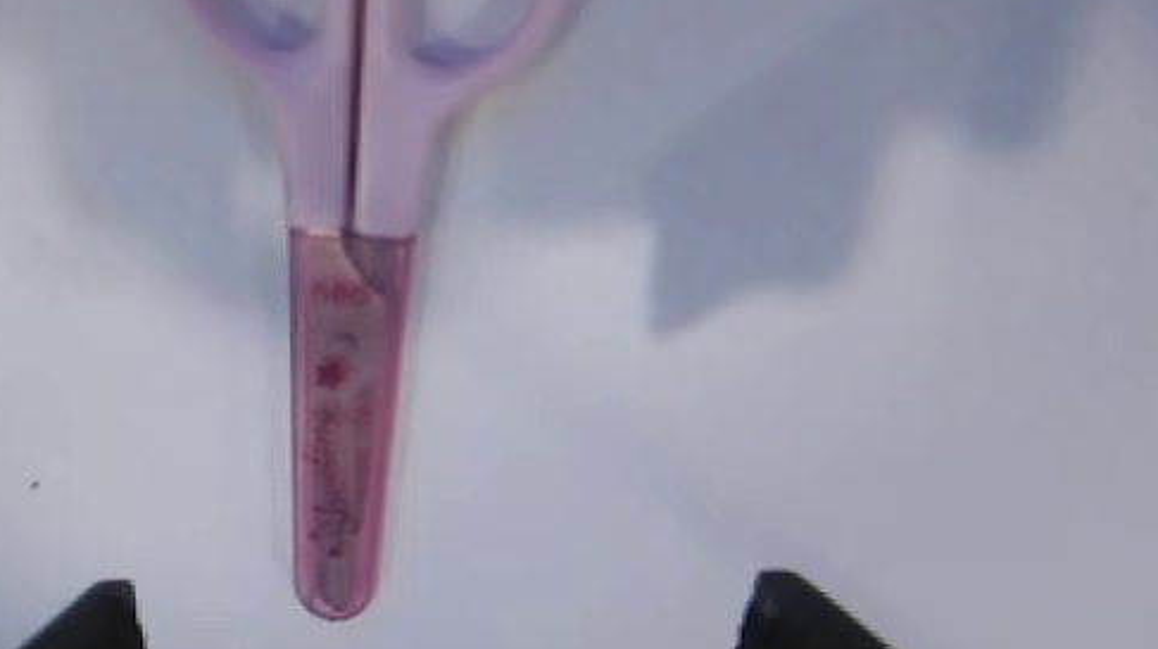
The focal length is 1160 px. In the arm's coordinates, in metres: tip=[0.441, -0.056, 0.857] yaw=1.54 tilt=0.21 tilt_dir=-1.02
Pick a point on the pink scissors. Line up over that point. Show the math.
Pink scissors: at (355, 198)
Where the gripper would land: (501, 316)
Offset right in the picture ~ -0.022 m
Offset up in the picture ~ 0.019 m
Picture right, in the arm's axes = (cos(yaw), sin(yaw)) = (cos(1.54), sin(1.54)) = (0.031, 1.000)
Picture up, in the arm's axes = (-sin(yaw), cos(yaw)) = (-1.000, 0.031)
Move = offset right * picture right + offset up * picture up = -0.022 * (0.031, 1.000) + 0.019 * (-1.000, 0.031) = (-0.020, -0.021) m
Goal = tip + move = (0.441, -0.056) + (-0.020, -0.021) = (0.421, -0.077) m
Length of the move = sqrt((-0.020)**2 + (-0.021)**2) = 0.029 m
Lined up before moving (within 0.02 m)? 0.029 >= 0.02, so no
